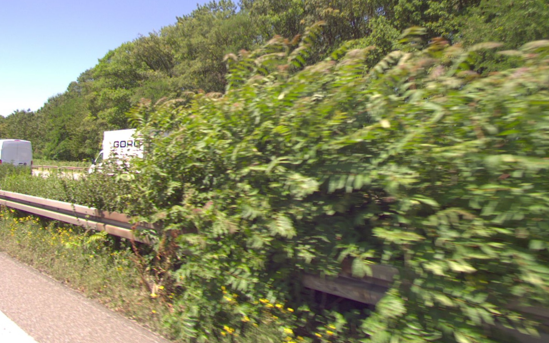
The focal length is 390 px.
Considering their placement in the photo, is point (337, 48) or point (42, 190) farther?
point (42, 190)

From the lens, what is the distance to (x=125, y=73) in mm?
53342

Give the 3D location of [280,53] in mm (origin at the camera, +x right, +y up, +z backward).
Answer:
(47, 1014, -3359)

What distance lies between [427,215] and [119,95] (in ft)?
177

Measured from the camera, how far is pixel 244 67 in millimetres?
3727

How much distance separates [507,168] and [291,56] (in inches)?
76.1

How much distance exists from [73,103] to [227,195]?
58301mm

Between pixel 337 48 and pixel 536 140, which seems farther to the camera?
pixel 337 48

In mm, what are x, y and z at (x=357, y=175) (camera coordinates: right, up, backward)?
(585, -28, -2749)

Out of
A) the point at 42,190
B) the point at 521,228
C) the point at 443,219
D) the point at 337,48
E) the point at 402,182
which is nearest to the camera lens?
the point at 521,228

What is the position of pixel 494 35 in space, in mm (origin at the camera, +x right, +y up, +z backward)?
(1262, 763, -2228)

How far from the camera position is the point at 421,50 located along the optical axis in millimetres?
2815

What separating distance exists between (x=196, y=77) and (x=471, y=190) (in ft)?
154

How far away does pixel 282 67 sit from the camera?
11.4 feet

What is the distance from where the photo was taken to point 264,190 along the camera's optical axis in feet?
79.3

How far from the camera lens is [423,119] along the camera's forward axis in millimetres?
2302

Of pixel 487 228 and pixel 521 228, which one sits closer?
pixel 521 228

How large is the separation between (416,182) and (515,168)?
568 mm

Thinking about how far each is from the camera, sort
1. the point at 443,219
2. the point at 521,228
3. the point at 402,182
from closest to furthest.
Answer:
the point at 521,228 < the point at 443,219 < the point at 402,182

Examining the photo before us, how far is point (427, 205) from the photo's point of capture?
7.82 feet

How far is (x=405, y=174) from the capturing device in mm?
2198

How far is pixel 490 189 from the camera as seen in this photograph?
203 cm

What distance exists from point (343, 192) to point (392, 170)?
0.33m
